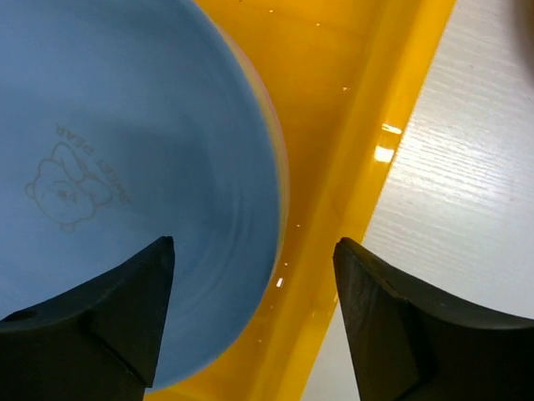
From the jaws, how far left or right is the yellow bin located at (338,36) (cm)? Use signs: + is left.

-4.5

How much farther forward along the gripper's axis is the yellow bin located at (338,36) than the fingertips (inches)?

4.3

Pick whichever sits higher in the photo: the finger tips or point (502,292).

the finger tips

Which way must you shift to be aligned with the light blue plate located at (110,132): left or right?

left

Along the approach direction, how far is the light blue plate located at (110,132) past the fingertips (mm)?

42

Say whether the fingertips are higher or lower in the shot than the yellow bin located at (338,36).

lower

